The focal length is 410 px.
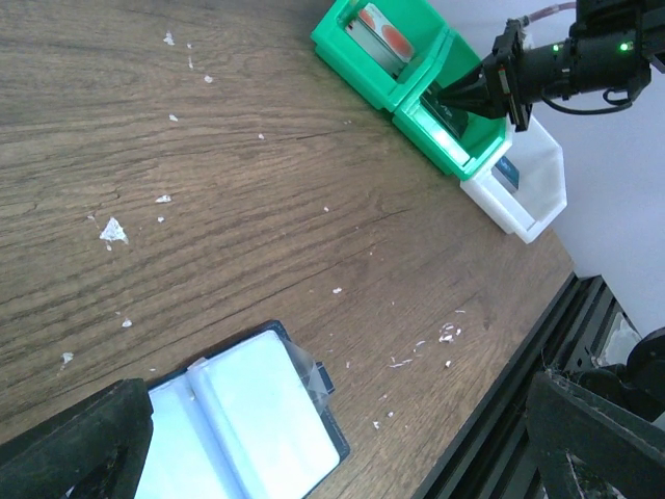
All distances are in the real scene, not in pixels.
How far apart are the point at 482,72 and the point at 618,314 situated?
0.461m

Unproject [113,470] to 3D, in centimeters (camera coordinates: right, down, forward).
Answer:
(-4.5, 4.4, 8.1)

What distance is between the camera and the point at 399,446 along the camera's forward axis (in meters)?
0.305

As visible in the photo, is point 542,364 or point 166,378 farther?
point 542,364

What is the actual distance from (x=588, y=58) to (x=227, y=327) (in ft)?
1.367

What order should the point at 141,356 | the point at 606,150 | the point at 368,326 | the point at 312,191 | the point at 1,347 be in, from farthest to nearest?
the point at 606,150 > the point at 312,191 > the point at 368,326 > the point at 141,356 > the point at 1,347

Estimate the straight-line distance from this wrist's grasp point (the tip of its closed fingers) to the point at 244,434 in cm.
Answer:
16.0

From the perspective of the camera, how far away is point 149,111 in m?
0.302

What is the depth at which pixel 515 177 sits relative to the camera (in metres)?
0.610

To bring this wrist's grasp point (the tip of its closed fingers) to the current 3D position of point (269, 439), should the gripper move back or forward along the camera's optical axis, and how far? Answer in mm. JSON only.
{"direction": "forward", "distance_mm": 142}

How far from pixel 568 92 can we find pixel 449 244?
0.200m

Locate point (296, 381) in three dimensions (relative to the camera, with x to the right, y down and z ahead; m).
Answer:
(-0.026, 0.082, 0.261)

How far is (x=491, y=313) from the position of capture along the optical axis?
1.483ft

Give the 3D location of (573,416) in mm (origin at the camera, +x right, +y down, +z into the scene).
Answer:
(45, 31, 77)

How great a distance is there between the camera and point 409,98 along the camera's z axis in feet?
1.464

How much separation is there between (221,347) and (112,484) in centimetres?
18.1

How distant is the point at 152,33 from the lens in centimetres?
33.6

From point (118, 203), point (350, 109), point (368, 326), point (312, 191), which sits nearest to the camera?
point (118, 203)

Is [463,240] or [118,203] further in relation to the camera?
[463,240]

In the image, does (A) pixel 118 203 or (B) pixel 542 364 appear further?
(B) pixel 542 364

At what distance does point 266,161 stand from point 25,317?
0.208 metres

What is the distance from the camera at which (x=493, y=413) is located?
0.384 m

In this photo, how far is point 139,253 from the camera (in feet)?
0.830

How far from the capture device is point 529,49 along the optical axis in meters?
0.472

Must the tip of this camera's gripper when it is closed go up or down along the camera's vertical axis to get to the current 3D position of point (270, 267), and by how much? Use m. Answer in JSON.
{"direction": "up", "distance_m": 0.024}

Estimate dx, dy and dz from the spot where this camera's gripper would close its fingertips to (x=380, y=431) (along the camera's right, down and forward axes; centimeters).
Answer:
(3.2, 9.8, 20.6)

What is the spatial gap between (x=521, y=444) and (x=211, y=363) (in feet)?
1.026
